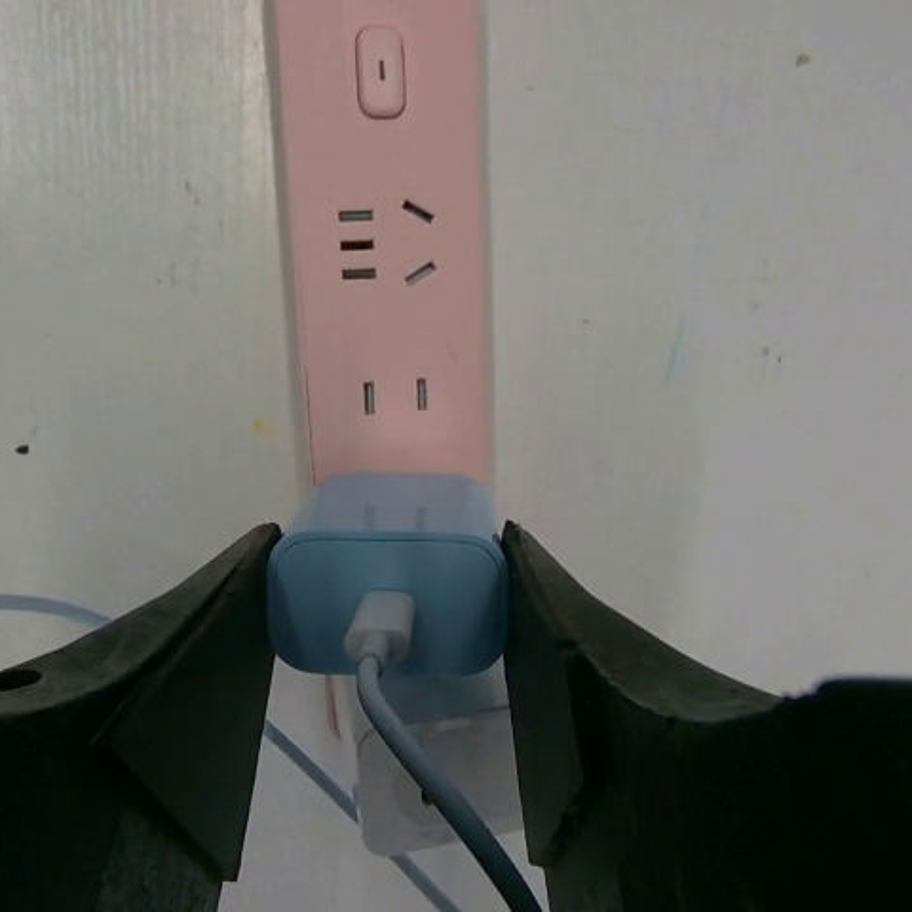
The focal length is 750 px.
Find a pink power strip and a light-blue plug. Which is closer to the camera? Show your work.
Pink power strip: at (377, 99), depth ≈ 15.8 cm
Light-blue plug: at (415, 536), depth ≈ 12.5 cm
Depths: 12.5 < 15.8
Closer: light-blue plug
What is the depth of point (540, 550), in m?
0.131
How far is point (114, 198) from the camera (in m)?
0.178
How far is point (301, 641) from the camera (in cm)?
13.1
